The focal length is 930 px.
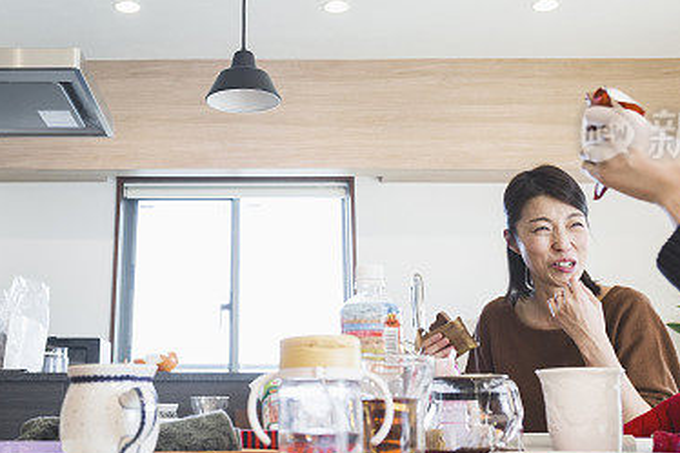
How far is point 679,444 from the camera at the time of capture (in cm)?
115

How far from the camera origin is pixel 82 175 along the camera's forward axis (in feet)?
15.5

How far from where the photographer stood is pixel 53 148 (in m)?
4.58

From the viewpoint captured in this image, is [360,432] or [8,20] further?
[8,20]

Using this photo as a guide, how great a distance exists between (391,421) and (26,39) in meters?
4.00

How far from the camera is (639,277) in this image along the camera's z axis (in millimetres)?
4906

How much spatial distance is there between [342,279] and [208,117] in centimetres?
111

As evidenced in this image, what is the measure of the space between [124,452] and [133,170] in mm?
3966

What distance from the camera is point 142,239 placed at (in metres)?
4.94

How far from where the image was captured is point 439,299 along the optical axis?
489 cm

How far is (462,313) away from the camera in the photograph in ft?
15.9

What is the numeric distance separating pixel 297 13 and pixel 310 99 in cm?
64

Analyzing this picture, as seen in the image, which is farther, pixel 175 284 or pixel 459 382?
pixel 175 284

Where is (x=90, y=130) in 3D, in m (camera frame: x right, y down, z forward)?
(-0.89, -0.34, 3.20)

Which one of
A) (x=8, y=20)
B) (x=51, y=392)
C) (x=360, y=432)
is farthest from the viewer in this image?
(x=8, y=20)

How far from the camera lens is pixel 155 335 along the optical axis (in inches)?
192

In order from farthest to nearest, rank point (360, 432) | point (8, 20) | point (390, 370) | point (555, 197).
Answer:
point (8, 20), point (555, 197), point (390, 370), point (360, 432)

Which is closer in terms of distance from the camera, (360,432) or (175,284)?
(360,432)

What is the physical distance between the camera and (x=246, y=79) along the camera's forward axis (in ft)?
11.2

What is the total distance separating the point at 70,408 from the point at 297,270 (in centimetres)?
416

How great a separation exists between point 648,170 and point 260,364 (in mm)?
4236

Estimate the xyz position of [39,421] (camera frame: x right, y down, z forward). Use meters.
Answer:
(-0.44, 0.28, 1.36)

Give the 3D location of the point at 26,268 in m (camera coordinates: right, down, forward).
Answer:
(-1.65, 0.22, 4.78)
